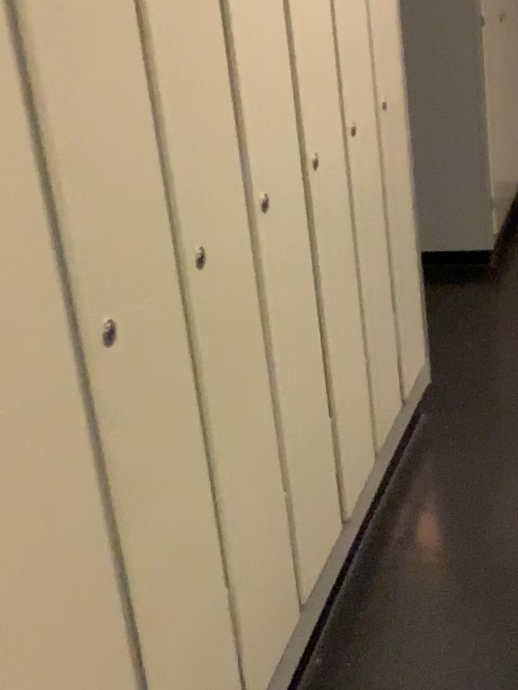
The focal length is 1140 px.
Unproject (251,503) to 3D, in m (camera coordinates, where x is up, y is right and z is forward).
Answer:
(-0.27, -0.01, 1.94)

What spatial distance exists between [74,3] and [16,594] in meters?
0.68

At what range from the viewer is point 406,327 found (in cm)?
306

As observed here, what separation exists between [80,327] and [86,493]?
0.20 m

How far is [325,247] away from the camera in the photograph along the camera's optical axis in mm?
2357

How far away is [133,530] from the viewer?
1516mm

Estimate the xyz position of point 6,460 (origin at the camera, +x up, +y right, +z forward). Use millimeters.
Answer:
(-121, -264, 1220)

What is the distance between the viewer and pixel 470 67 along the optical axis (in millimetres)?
4486

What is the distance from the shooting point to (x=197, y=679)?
172 cm

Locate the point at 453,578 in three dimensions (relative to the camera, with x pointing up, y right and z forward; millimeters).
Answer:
(-521, 435, 2543)

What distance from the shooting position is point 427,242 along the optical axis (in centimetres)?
465

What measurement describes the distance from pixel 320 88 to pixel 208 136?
629 mm

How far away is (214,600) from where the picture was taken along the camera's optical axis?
178cm

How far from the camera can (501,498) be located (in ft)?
9.31

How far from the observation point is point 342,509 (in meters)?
2.50
